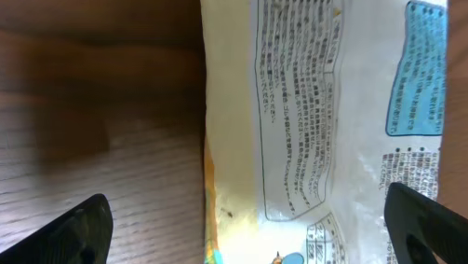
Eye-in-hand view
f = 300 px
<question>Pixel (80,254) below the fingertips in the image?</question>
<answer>yes</answer>
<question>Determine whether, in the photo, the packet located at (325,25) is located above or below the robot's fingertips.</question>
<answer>above</answer>
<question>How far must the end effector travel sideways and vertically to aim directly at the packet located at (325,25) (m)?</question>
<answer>0.036 right, then 0.049 up</answer>
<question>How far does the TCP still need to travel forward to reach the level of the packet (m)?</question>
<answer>0.061</answer>
